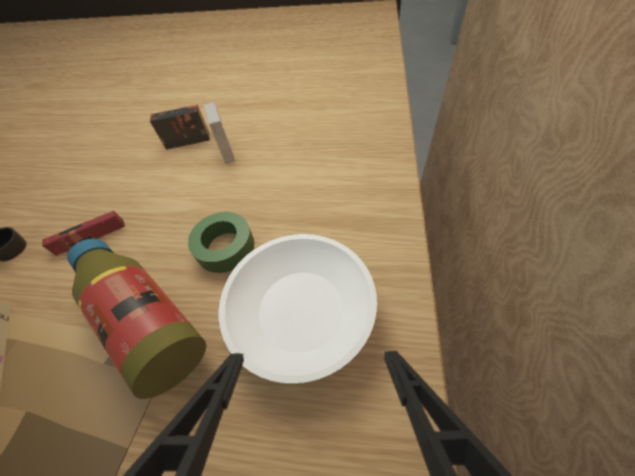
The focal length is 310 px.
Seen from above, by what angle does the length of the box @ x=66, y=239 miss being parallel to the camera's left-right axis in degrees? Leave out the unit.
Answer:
29
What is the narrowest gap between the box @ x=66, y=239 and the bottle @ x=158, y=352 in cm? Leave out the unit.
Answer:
3.9
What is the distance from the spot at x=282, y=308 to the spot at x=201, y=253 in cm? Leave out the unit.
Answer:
8.4
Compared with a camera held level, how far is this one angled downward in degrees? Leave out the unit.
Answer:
54
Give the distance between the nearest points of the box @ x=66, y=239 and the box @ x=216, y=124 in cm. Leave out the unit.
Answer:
12.0
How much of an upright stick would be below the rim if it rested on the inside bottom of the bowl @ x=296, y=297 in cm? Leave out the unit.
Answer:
2.2
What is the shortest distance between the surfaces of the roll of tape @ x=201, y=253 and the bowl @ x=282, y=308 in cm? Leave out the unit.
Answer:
1.8
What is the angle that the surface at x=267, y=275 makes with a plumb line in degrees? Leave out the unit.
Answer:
49
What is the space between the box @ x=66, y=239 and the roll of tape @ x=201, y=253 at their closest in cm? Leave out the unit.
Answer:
8.5
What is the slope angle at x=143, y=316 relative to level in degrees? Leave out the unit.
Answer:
20
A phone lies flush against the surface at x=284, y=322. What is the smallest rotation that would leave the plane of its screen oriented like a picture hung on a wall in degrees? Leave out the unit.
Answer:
90
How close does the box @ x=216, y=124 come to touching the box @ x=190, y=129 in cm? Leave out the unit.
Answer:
1.7
